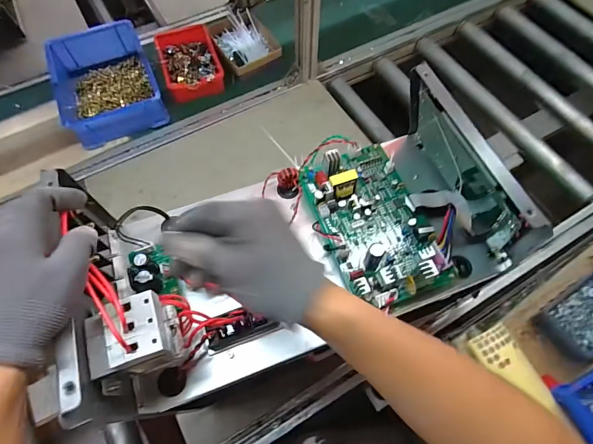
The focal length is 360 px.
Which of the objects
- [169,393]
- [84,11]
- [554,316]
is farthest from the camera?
[84,11]

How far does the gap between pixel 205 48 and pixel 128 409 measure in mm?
856

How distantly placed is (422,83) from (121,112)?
0.657 meters

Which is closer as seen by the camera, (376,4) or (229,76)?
(229,76)

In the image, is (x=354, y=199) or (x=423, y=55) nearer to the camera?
(x=354, y=199)

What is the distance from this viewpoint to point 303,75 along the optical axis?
879 mm

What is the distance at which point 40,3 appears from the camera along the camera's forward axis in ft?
3.336

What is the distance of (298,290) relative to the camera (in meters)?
0.240

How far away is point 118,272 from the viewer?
431mm

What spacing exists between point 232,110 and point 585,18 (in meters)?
1.137

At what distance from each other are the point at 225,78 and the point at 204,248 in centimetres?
74.6

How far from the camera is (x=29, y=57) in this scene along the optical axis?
1047 millimetres

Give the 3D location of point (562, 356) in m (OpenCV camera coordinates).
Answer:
(0.432, 0.219, 0.578)

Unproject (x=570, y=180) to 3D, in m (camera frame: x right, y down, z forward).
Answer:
(0.607, -0.092, 0.788)

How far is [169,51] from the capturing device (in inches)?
35.58

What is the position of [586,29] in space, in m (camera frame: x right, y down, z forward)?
(0.893, -0.593, 1.095)

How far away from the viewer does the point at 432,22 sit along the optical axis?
1.026 meters

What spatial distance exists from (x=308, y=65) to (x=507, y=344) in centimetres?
71.8

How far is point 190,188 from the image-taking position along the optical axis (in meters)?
0.794

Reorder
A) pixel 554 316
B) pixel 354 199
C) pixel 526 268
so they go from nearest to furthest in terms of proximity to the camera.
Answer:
pixel 354 199 < pixel 554 316 < pixel 526 268

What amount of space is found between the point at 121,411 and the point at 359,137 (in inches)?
26.61

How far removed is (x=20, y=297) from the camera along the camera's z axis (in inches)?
9.80

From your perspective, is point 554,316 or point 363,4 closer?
point 554,316
